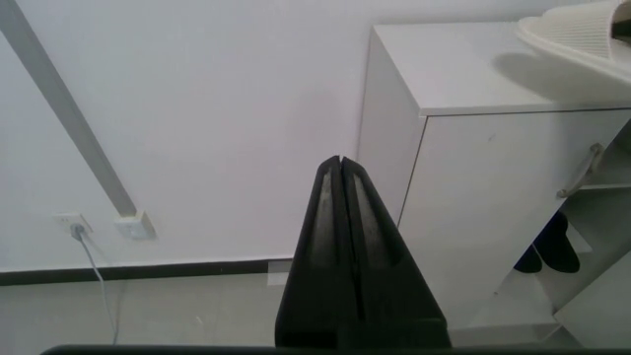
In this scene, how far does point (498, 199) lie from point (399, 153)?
0.134 m

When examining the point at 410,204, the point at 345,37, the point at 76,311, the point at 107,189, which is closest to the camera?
the point at 410,204

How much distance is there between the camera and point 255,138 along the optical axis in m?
0.596

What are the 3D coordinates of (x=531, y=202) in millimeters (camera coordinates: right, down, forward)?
(265, 26, 391)

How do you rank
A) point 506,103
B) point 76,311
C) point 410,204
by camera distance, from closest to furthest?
point 506,103 < point 410,204 < point 76,311

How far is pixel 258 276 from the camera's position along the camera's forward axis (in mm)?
899

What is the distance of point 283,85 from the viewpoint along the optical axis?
0.529 m

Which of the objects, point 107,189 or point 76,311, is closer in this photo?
point 107,189

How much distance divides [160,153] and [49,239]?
0.429m

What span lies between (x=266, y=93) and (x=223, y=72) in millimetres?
75

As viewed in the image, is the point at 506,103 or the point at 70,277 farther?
the point at 70,277

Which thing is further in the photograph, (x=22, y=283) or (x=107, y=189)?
(x=22, y=283)

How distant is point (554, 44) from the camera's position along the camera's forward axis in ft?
0.938

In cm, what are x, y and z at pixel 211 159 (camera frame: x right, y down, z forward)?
(-19.7, -4.2, 62.2)

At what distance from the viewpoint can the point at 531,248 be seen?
59.8 cm

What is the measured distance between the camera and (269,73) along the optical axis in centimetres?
51.3

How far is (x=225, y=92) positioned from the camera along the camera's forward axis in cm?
53.0

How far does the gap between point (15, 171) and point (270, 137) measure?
19.89 inches

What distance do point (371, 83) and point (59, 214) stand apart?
72.2cm

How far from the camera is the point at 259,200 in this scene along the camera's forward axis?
2.330ft

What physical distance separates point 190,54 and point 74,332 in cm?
77.4

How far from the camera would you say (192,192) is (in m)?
0.682

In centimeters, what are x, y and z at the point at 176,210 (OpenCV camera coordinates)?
(-30.4, 6.5, 71.7)
